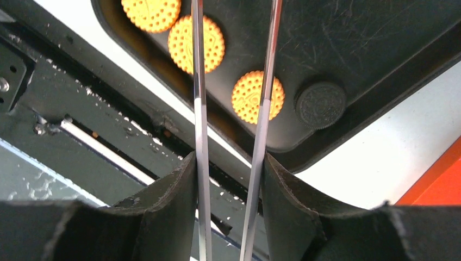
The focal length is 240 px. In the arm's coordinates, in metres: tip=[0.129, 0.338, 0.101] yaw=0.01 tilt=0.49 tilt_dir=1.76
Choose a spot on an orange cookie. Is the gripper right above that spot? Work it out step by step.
Orange cookie: at (248, 85)
Spot straight below the gripper: (238, 115)
Gap right in the image ≈ 0.008 m
Gap up in the image ≈ 0.029 m
Image right, in the arm's axes = (cos(yaw), sin(yaw)) = (cos(0.01), sin(0.01)) = (1.000, 0.010)
Image up, in the arm's axes = (-sin(yaw), cos(yaw)) = (-0.010, 1.000)
Move = gap right × image right + gap up × image up = 0.008 × (1.000, 0.010) + 0.029 × (-0.010, 1.000) = (0.008, 0.029) m
Goal = tip + move = (0.129, 0.338) + (0.008, 0.029) = (0.137, 0.367) m
Length of the move = √(0.008² + 0.029²) = 0.030 m
Lined up (within 0.02 m)? 0.030 ≥ 0.02, so no
